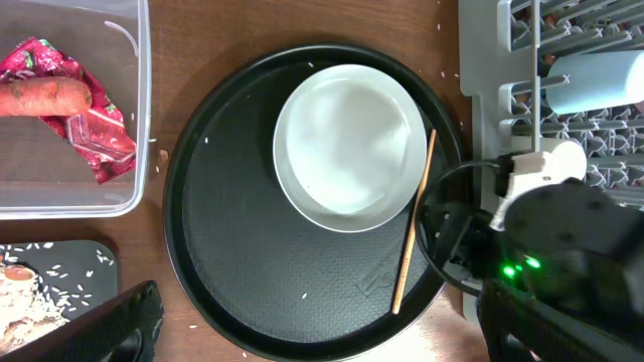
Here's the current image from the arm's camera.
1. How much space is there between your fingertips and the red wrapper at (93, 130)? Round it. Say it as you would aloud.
Thirty centimetres
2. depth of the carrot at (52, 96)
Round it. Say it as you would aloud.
Twenty-six centimetres
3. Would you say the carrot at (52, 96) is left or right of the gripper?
Left
